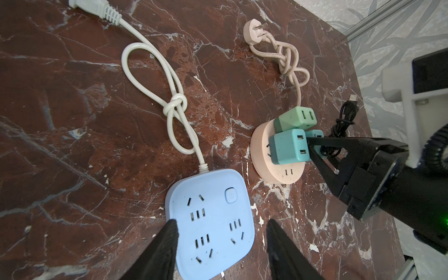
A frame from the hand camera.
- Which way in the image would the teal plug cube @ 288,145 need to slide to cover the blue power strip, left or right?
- Left
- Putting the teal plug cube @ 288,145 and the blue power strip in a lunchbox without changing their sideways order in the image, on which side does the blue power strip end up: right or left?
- Left
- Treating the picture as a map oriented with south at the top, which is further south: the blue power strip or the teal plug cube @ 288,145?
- The teal plug cube
